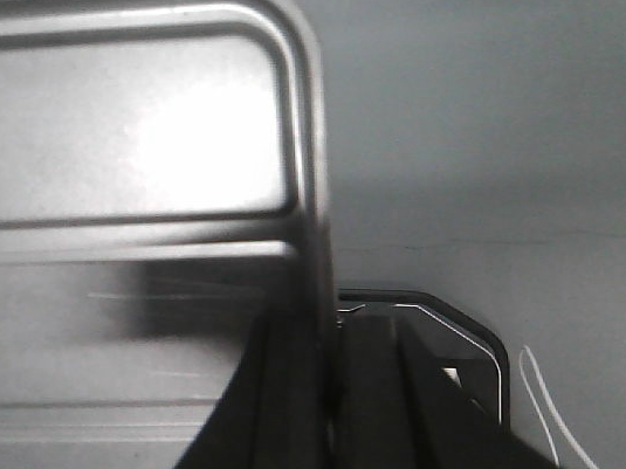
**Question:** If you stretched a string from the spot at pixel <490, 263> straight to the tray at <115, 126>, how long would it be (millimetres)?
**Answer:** 881 mm or so.

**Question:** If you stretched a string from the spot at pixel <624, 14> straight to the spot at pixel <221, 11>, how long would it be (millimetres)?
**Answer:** 951 mm or so.

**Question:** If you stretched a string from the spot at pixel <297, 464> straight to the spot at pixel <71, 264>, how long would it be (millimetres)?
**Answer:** 81 mm or so.

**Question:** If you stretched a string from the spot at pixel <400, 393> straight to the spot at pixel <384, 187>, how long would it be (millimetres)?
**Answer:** 865 mm or so.

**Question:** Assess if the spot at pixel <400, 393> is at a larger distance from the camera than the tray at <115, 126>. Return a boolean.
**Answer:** false

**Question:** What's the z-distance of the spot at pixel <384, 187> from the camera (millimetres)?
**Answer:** About 945 mm.

